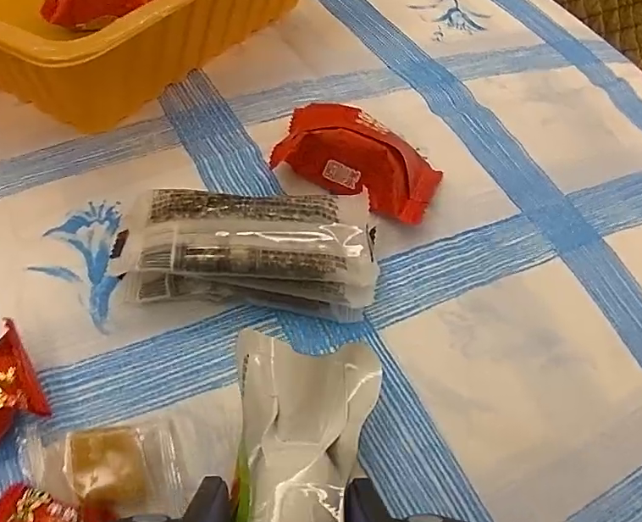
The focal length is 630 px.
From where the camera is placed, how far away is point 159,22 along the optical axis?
0.769 feet

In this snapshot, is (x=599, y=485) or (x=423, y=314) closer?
(x=599, y=485)

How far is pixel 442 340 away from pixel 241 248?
7.5 centimetres

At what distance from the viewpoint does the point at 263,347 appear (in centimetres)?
16.5

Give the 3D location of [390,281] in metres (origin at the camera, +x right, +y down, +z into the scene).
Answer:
(0.025, 0.007, 0.228)

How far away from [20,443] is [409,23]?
0.997 feet

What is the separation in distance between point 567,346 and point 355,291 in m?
0.082

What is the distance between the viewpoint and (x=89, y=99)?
0.794ft

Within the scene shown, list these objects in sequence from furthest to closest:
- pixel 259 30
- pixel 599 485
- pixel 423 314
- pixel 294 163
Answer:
pixel 259 30
pixel 294 163
pixel 423 314
pixel 599 485

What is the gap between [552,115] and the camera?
0.311 meters

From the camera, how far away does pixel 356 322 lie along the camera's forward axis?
215mm

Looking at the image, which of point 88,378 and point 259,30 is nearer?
point 88,378

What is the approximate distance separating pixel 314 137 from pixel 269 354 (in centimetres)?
10.5

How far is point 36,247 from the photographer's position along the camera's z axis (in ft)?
0.726

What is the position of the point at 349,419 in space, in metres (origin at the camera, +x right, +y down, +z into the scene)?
(0.007, 0.040, 0.158)

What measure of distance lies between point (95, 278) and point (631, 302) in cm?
20.8

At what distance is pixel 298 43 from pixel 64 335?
20.3cm

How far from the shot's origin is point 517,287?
9.16 inches

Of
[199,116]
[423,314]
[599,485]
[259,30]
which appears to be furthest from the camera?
[259,30]

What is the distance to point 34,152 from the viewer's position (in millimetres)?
255

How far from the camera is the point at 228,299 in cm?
21.4

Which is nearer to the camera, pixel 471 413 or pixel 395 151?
pixel 471 413

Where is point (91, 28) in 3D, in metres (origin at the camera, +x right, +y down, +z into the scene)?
(-0.124, -0.131, 0.316)
